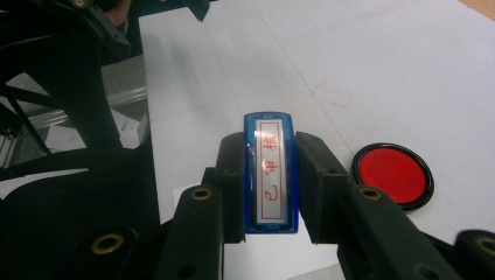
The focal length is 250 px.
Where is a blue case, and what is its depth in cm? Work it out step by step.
Location: (272, 180)
Endpoints: (270, 112), (272, 232)
Size in the image = √((272 - 270)² + (232 - 112)²) = 120 px
Physical size ≈ 4.4 cm
Distance from the camera = focal length × physical size / size in the image = 250 × 4.4 / 120 = 9.2 cm
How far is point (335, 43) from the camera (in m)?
0.365
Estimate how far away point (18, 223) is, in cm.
22.0
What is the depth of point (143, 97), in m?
1.336
